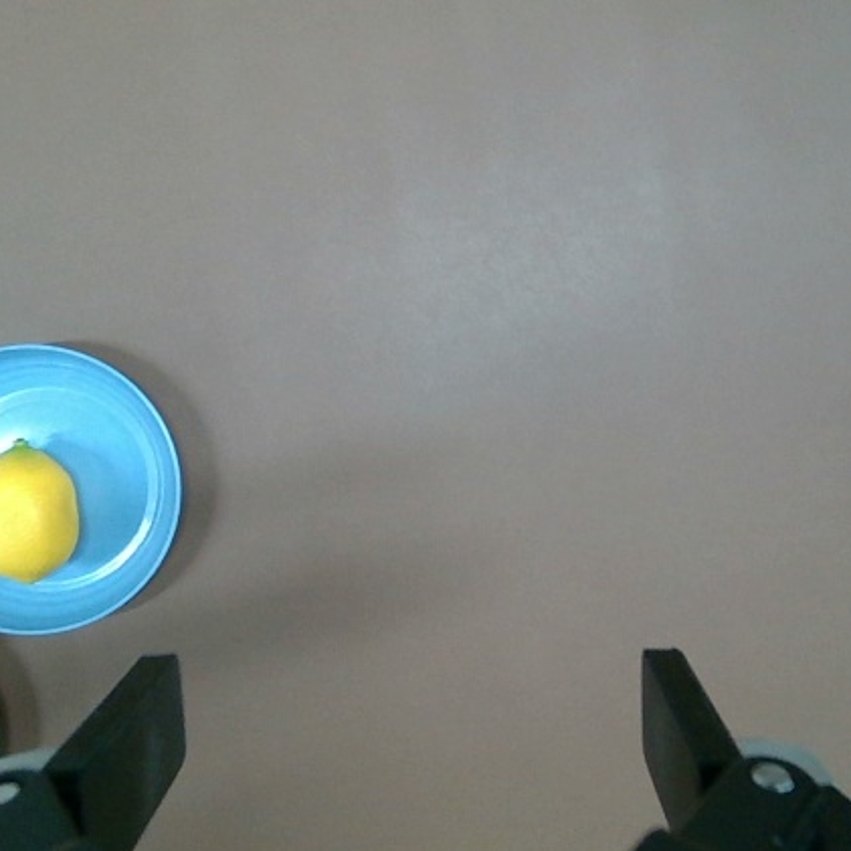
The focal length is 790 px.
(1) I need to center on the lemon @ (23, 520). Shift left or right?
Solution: Left
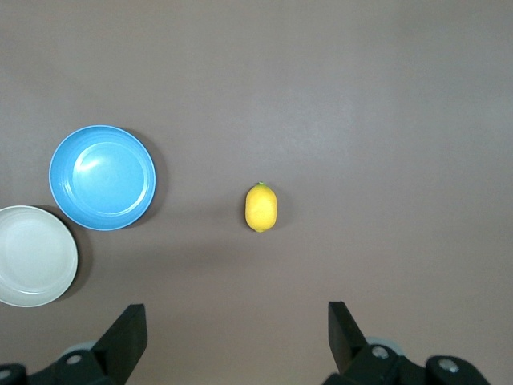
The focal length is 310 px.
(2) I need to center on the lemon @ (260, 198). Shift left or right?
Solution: Right
